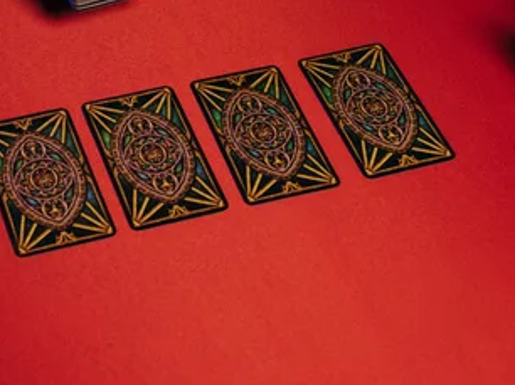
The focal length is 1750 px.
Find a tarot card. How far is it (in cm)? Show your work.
Position in the image: (376, 110)
Opposite edges: (323, 56), (426, 163)
Size in pixels = sqrt((426 - 323)**2 + (163 - 56)**2) = 149 px
True size ~ 11.4 cm
Depth = focal length * true size / size in pixels = 1750 * 11.4 / 149 = 133.9 cm
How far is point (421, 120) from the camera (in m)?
1.337
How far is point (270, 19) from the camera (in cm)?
139.9
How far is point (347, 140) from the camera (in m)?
1.317
